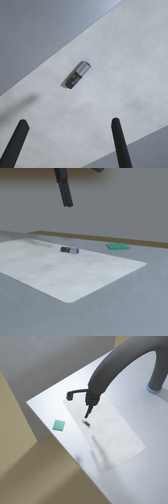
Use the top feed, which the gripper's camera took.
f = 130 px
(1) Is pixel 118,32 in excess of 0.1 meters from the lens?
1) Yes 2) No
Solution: 1) Yes
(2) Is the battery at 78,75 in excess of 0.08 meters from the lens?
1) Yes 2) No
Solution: 1) Yes
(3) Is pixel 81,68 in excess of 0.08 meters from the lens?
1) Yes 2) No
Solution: 1) Yes
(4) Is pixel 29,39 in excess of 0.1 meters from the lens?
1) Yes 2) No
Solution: 1) Yes
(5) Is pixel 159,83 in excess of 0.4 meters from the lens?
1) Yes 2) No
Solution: 2) No
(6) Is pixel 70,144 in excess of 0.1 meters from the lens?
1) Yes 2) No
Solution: 1) Yes
